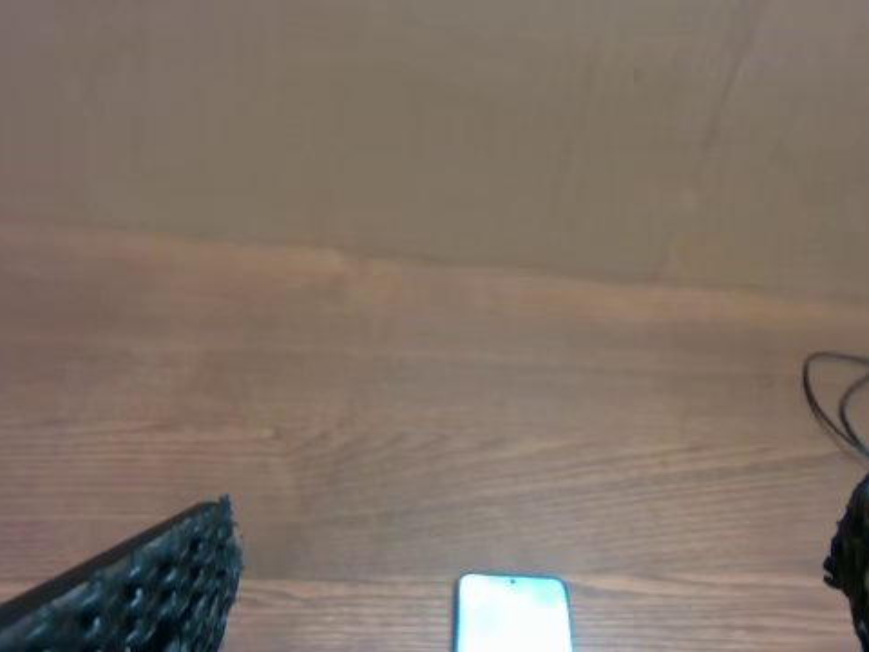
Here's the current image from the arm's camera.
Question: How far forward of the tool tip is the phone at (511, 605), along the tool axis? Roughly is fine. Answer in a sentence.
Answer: Depth-wise, along the approach, the phone at (511, 605) lies in front of the fingers by 8in.

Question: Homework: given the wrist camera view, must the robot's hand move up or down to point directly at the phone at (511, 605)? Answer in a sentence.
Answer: The gripper, to aim squarely at the phone at (511, 605), must move in the image down.

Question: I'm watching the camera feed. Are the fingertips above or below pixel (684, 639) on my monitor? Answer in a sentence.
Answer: The fingertips appear above pixel (684, 639) in the image.

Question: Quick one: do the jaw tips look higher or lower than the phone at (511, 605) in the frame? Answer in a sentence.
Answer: The jaw tips are higher in the frame.

